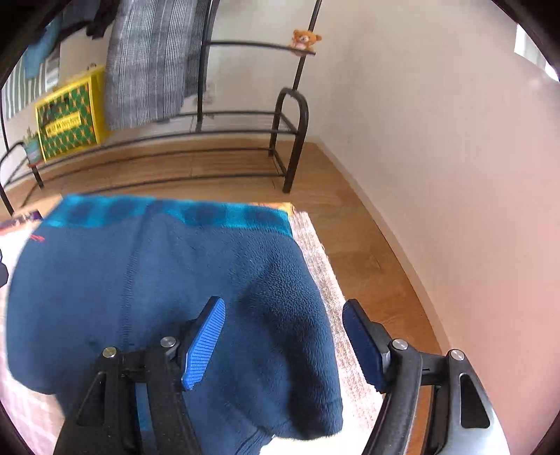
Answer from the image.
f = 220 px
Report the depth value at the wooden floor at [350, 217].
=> 0.851m
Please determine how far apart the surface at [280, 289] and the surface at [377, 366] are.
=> 0.098m
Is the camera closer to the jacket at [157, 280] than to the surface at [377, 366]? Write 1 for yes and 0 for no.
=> 0
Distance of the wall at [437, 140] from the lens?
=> 0.505m
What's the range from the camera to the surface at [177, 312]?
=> 0.131m
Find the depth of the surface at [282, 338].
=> 0.134m
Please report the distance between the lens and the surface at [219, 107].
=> 0.886m
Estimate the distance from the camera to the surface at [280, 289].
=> 0.155m
